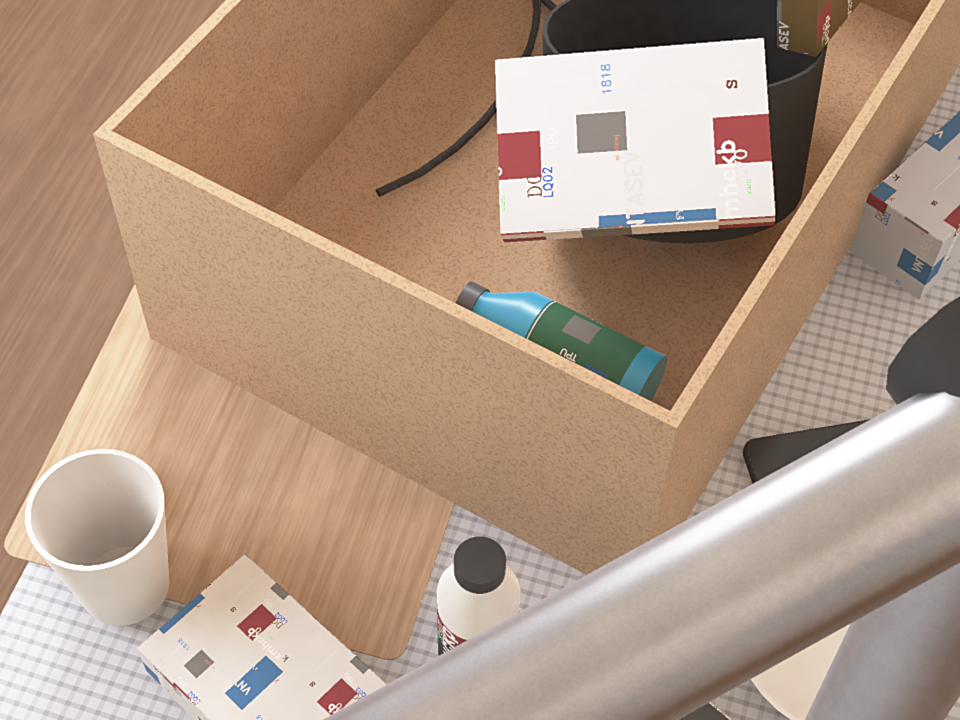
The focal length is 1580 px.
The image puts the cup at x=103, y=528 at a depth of 103 centimeters.
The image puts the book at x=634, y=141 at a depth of 101 centimeters.
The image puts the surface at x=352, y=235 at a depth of 120 centimeters.
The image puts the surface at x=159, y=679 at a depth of 99 centimeters.
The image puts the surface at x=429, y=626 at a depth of 103 centimeters.
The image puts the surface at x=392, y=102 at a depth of 127 centimeters.
